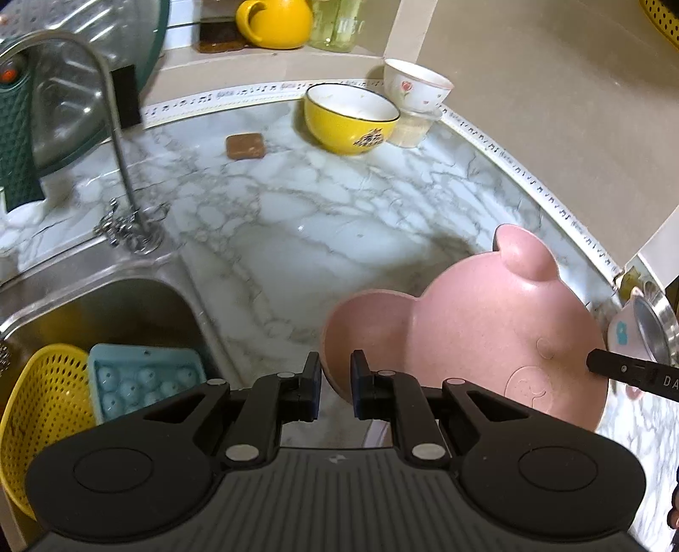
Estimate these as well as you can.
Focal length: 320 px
[request] Which is farther away in this picture, the point at column 539, row 207 or the curved chrome faucet at column 114, row 141?
(A) the curved chrome faucet at column 114, row 141 (B) the point at column 539, row 207
[reply] B
[request] If you stretched a string from the curved chrome faucet at column 114, row 141 straight to the light blue ice tray at column 141, row 378, how long would it be?
(A) 51.0 cm (B) 23.7 cm
[reply] B
[request] Range to the yellow mug at column 275, row 22?
(A) 30.5 cm (B) 44.7 cm (C) 20.9 cm
[reply] A
